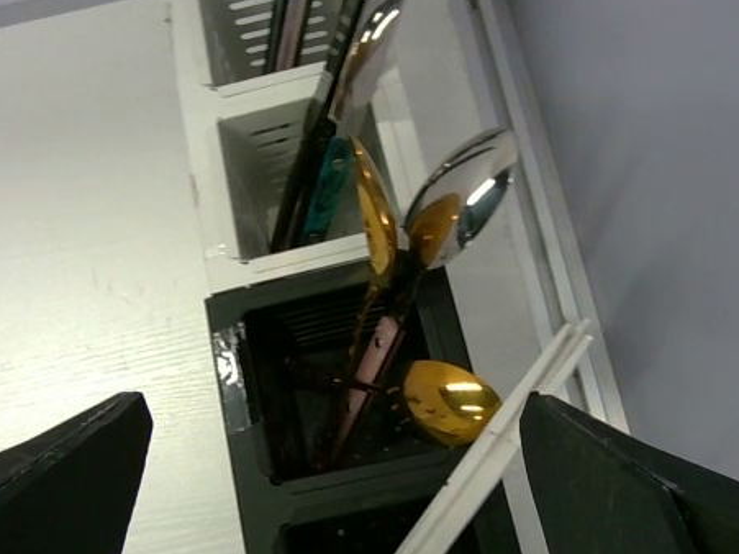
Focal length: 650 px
- Find a black holder. Give the pixel, then the depth in mm.
- [241, 469], 258 millimetres
- Point to a white holder.
- [192, 74]
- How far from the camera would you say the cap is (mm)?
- No cap in view, so I can't say.
- Can you see the pink-handled silver spoon?
- yes
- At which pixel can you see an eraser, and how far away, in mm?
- No eraser in view, so I can't say.
